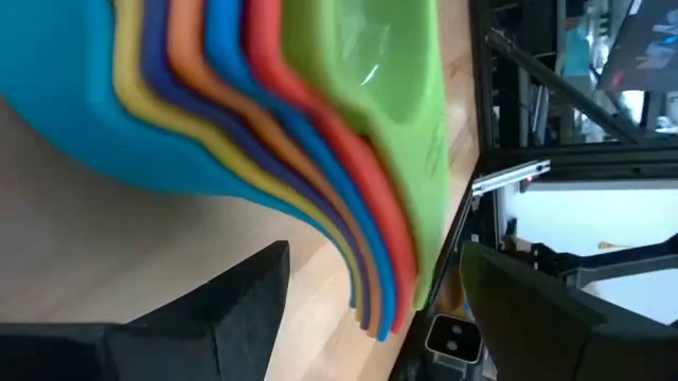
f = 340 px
<question>Could you tell me how far apart pixel (432, 183) and pixel (265, 151) really are? Give it in centimeters.</question>
<answer>Approx. 4.2 cm.</answer>
<question>Is pixel (457, 54) or is pixel (404, 118) the farther one from the camera?</question>
<answer>Pixel (457, 54).</answer>
<question>Check whether pixel (265, 151) lies at a greater depth than pixel (410, 364). Write 1 for yes and 0 for no.</question>
<answer>0</answer>
<question>Compute the depth of pixel (467, 89) in camera coordinates. Give it in centimeters.</question>
<answer>Approx. 53.5 cm.</answer>
